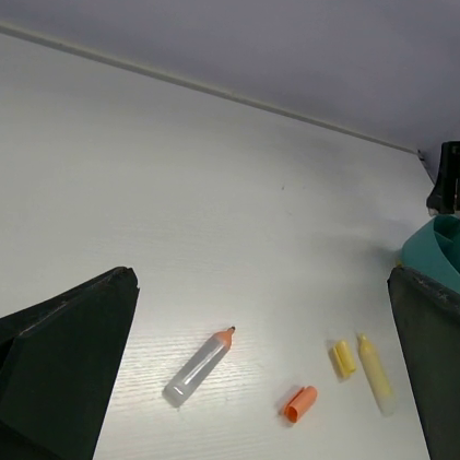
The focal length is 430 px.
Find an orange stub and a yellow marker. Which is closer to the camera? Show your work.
Orange stub: pixel (295, 408), depth: about 43.9 cm
Yellow marker: pixel (386, 399), depth: about 52.5 cm
Depths: 43.9 < 52.5
Closer to the camera: orange stub
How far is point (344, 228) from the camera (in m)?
0.701
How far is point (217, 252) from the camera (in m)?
0.532
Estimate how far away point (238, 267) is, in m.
0.536
